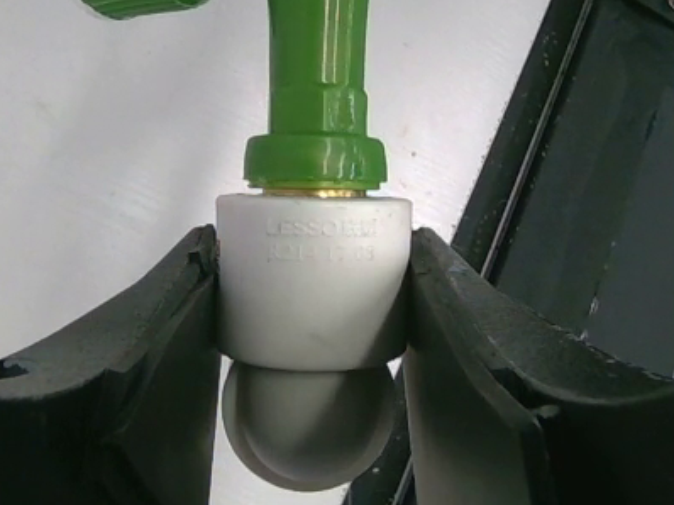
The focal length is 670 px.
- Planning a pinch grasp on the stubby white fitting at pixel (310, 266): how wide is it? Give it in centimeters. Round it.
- 3 cm
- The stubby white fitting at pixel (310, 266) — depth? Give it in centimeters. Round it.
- 11 cm
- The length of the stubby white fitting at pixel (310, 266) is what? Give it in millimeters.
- 53 mm
